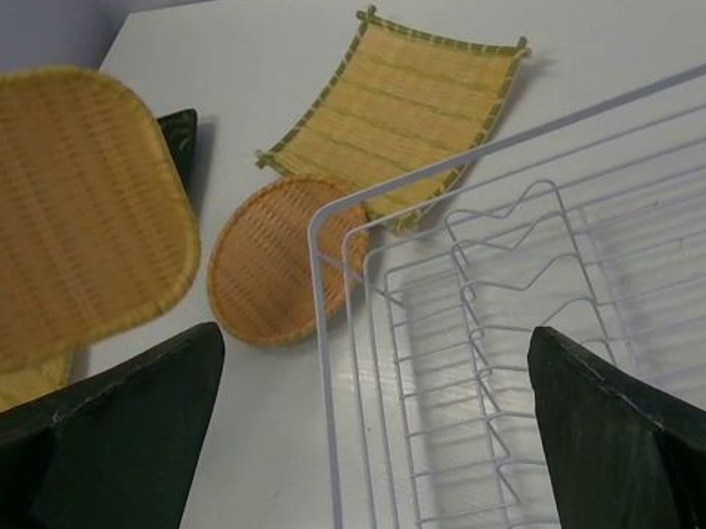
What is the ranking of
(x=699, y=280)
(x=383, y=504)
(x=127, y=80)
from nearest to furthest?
(x=699, y=280), (x=383, y=504), (x=127, y=80)

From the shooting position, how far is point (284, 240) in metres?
0.58

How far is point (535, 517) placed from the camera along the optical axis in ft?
1.26

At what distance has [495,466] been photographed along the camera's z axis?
410mm

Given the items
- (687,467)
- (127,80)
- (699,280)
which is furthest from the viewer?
(127,80)

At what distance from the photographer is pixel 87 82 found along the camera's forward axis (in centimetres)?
43.5

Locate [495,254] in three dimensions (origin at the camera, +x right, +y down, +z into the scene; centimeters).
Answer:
(11.9, -0.8, 47.8)

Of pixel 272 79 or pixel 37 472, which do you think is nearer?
pixel 37 472

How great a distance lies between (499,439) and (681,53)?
35.5cm

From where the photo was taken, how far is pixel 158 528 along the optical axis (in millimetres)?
114

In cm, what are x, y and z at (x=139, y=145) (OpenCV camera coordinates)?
(-15.9, -8.9, 44.6)

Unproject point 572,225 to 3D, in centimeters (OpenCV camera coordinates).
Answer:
(17.7, -3.2, 45.7)

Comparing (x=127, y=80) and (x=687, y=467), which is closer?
(x=687, y=467)

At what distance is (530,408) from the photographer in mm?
414

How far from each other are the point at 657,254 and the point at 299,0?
553 millimetres

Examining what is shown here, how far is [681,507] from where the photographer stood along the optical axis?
6.6cm

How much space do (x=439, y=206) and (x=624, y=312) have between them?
0.19m

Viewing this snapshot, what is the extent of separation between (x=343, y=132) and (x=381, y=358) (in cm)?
25.1

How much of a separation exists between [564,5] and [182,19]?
55.9 centimetres

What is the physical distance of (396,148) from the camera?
0.57 metres

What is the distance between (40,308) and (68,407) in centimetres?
35.8

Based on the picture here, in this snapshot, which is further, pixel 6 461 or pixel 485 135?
pixel 485 135

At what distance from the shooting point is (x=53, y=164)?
1.394 feet
